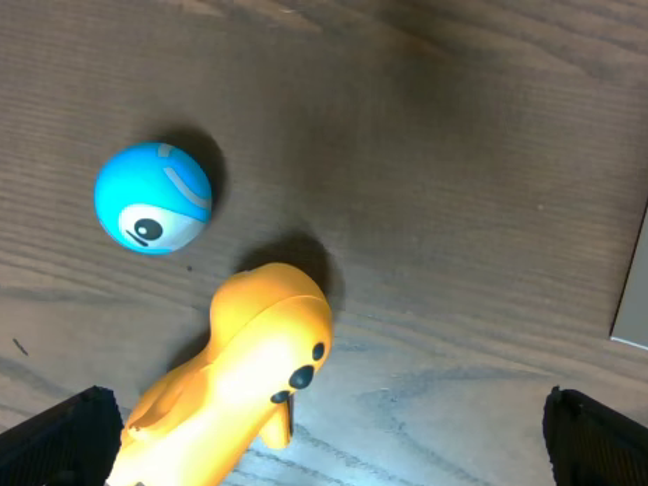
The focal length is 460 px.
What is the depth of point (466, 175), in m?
0.272
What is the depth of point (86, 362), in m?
0.276
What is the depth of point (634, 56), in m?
0.270
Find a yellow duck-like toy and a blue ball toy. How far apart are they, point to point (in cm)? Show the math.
Yellow duck-like toy: at (216, 405), depth ≈ 21.0 cm
Blue ball toy: at (153, 188), depth ≈ 21.8 cm
Gap across the image ≈ 10.7 cm
Depth gap = 21.8 - 21.0 = 0.8 cm
Total distance = sqrt(gap across the image^2 + depth gap^2) = sqrt(10.7^2 + 0.8^2) = 10.7 cm
